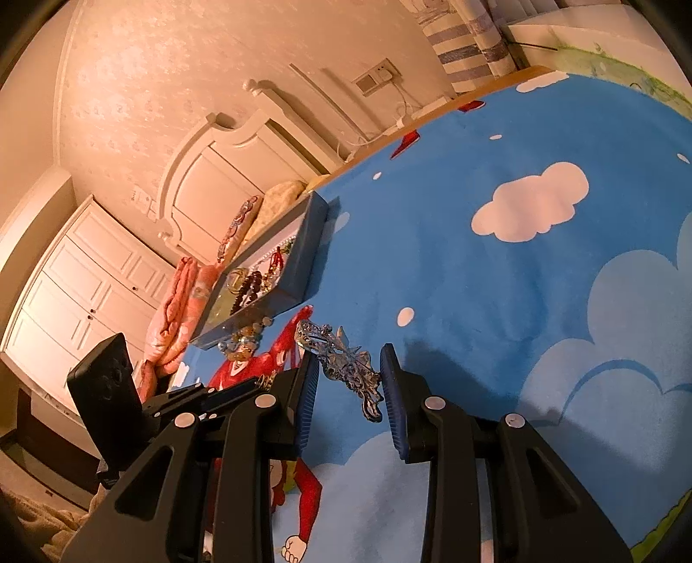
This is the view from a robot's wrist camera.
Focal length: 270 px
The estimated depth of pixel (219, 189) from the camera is 1.311 m.
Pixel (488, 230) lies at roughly 0.148 m from the camera.
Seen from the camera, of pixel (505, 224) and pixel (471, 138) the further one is pixel (471, 138).
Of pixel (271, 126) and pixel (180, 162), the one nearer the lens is pixel (271, 126).
